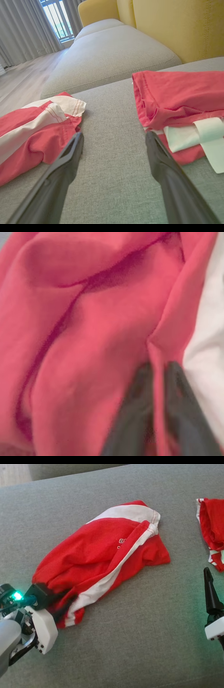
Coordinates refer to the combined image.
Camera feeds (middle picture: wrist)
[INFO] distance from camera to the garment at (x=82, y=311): 0.114 m
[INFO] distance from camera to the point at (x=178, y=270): 0.122 m
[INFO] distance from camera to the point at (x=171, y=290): 0.105 m
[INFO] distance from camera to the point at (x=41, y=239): 0.114 m
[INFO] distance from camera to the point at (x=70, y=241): 0.117 m
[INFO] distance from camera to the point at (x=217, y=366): 0.091 m
